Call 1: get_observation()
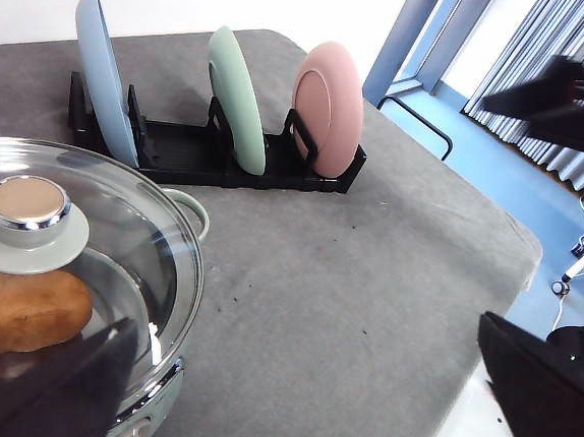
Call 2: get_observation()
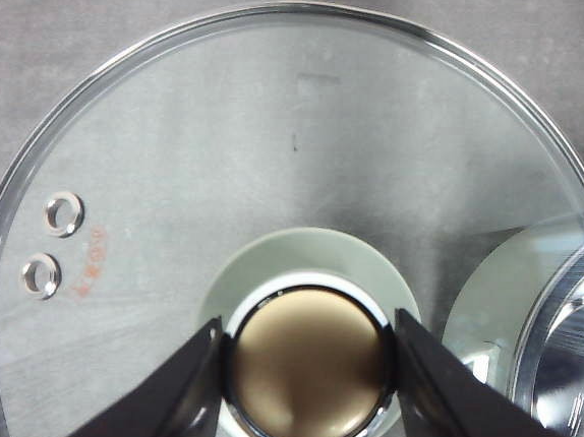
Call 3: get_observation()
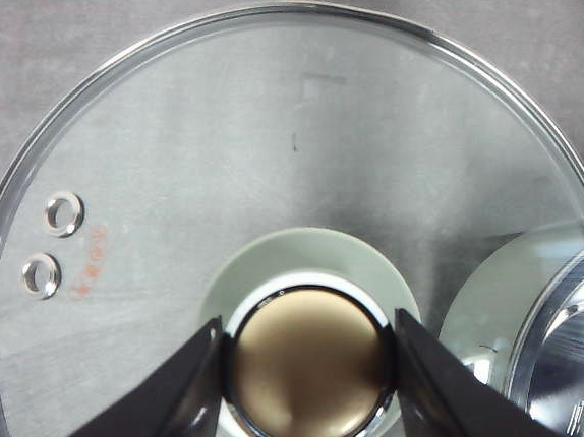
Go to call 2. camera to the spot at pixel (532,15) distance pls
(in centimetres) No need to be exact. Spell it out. forty centimetres
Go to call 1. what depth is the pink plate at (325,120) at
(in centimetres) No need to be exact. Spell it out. sixty-six centimetres
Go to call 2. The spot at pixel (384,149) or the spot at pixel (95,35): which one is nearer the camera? the spot at pixel (384,149)
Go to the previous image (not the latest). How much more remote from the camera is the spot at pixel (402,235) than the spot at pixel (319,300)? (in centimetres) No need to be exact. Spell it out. twenty-five centimetres
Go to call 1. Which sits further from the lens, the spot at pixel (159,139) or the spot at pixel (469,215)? the spot at pixel (469,215)
